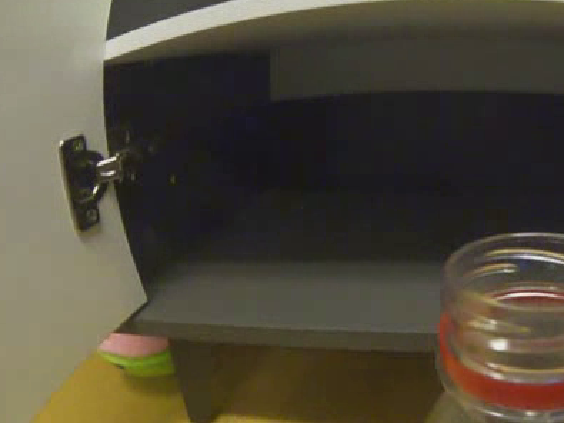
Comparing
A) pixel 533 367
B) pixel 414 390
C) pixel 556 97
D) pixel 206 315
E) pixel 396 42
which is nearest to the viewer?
pixel 533 367

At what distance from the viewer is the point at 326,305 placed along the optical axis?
258mm

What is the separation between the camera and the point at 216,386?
402mm

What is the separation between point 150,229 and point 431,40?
345mm

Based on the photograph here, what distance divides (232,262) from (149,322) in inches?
3.27

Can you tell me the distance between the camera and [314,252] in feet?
1.092

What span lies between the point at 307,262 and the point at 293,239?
49 mm

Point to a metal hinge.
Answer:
(84,177)

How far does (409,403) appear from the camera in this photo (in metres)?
0.318

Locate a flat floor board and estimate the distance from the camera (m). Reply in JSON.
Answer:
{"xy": [330, 303], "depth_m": 0.259}

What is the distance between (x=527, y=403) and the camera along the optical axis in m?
0.069

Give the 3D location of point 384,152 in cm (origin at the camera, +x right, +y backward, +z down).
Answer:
(10.9, -49.2, -7.3)

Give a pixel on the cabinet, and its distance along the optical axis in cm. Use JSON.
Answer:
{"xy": [489, 5], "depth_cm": 19.1}

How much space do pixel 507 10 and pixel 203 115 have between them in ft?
0.887

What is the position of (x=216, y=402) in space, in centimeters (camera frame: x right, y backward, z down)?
(-7.4, -38.0, 17.9)

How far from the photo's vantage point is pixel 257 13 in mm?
220

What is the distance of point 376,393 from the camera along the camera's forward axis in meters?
0.339

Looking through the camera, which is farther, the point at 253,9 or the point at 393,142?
the point at 393,142

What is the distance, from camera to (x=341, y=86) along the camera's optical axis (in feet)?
1.684

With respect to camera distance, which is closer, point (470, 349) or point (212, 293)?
point (470, 349)
